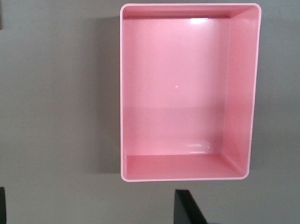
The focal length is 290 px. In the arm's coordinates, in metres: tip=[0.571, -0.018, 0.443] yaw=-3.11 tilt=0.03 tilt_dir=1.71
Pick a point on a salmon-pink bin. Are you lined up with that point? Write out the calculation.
Salmon-pink bin: pixel (128, 98)
Where the gripper would land: (103, 89)
Gap right in the image ≈ 0.052 m
Gap up in the image ≈ -0.021 m
Image right, in the arm's axes = (cos(yaw), sin(yaw)) = (cos(-3.11), sin(-3.11)) = (-1.000, -0.032)
Image up, in the arm's axes = (-sin(yaw), cos(yaw)) = (0.032, -1.000)
Move = gap right × image right + gap up × image up = 0.052 × (-1.000, -0.032) + (-0.021) × (0.032, -1.000) = (-0.053, 0.019) m
Target = tip + move = (0.571, -0.018) + (-0.053, 0.019) = (0.518, 0.001) m
Length of the move = √((-0.053)² + 0.019²) = 0.056 m
Lined up (within 0.02 m)? 0.056 ≥ 0.02, so no
